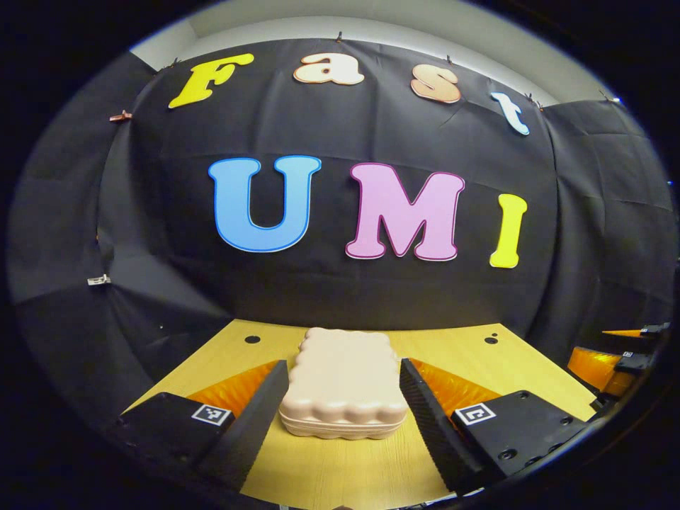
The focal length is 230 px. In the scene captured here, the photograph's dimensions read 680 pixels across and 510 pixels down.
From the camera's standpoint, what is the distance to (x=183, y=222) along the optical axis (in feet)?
1.94

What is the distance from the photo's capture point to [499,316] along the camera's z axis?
72.4 centimetres

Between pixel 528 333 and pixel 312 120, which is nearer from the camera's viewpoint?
pixel 312 120

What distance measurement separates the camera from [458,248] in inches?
25.51

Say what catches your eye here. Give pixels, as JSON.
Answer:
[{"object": "desk", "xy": [344, 467]}, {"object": "suitcase", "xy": [343, 387]}]

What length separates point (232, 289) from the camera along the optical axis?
0.67 metres

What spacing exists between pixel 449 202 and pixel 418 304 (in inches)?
14.87

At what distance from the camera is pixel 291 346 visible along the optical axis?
2.065 ft

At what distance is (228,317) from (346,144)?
0.76m

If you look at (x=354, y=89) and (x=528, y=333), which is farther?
(x=528, y=333)

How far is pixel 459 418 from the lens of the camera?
6.7 centimetres

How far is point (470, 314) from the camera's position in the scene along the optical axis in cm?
71.0

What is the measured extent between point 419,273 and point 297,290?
38.1 cm

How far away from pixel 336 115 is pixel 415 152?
0.855ft

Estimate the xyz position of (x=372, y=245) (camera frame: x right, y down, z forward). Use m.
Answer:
(0.093, -0.031, 0.633)

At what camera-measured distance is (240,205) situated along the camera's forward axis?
57.6 cm

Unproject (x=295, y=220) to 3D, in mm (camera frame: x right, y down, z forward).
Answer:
(-120, -106, 598)
